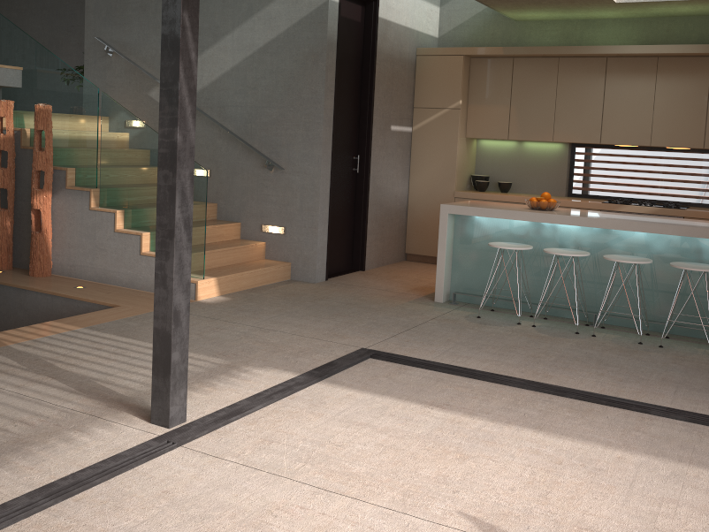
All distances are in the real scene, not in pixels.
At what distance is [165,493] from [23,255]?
17.3ft

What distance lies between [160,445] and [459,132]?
6.26 m

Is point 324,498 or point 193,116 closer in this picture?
point 324,498

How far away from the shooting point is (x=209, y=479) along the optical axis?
11.0 feet

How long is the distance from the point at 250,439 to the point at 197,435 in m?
0.25

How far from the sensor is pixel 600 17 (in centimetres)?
858

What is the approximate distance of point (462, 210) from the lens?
22.8 ft

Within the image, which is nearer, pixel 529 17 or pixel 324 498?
pixel 324 498

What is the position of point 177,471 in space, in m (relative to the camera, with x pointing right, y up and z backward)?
(-0.76, -0.88, -3.42)

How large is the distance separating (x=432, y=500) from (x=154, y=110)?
6.46m

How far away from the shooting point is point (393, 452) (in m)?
3.74

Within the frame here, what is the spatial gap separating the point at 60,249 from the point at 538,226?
4469 mm

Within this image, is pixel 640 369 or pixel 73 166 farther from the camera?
pixel 73 166

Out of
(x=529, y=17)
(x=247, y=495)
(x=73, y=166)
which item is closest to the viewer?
(x=247, y=495)

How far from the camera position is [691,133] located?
26.3 ft

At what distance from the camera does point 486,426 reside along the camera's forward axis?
415 centimetres

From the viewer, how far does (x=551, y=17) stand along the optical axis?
28.7 ft

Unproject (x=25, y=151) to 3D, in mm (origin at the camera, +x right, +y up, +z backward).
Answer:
(-3207, 1116, -7579)

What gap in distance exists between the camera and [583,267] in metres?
6.65

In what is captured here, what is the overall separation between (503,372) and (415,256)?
4.57 metres

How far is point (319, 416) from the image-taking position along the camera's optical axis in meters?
4.16

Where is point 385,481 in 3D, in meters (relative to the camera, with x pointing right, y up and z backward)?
(0.14, -0.92, -3.43)

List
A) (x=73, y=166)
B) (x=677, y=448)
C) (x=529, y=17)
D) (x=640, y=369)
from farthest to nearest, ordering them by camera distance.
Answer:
1. (x=529, y=17)
2. (x=73, y=166)
3. (x=640, y=369)
4. (x=677, y=448)
